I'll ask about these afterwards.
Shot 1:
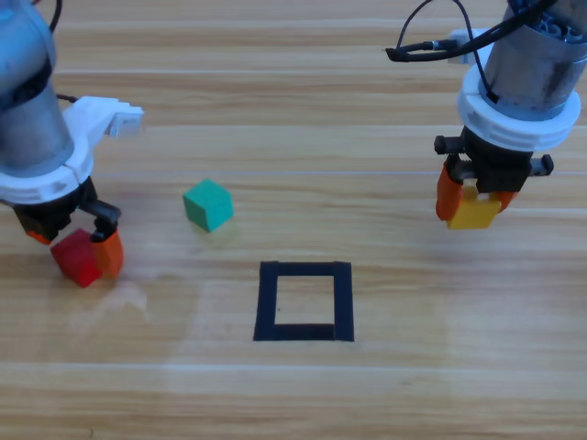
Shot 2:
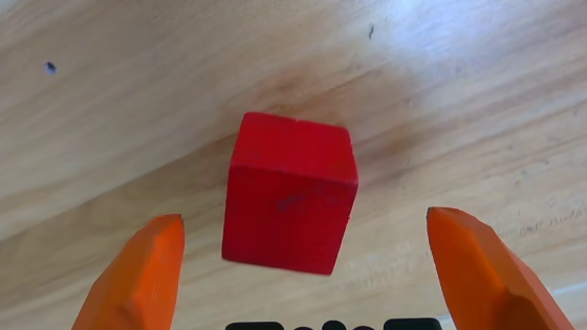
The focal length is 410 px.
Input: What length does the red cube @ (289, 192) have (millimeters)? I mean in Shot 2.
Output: 54 millimeters.
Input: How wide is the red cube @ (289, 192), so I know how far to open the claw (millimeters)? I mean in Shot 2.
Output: 39 millimeters.
